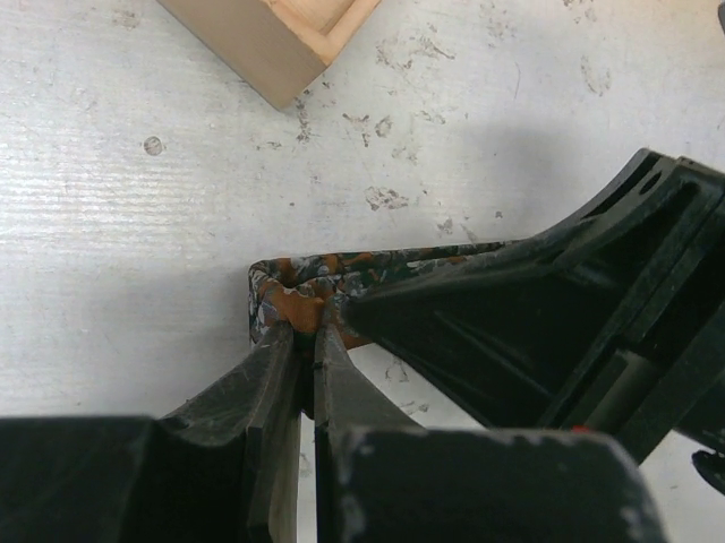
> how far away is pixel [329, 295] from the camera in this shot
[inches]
Maybe 7.6 in.
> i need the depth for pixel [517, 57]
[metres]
I'd estimate 0.257 m.
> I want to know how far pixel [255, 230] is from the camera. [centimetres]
Roughly 19.8 cm.
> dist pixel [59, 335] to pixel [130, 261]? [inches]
About 1.4 in.
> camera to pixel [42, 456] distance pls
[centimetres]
About 3.0 cm.
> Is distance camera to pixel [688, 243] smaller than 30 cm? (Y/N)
Y
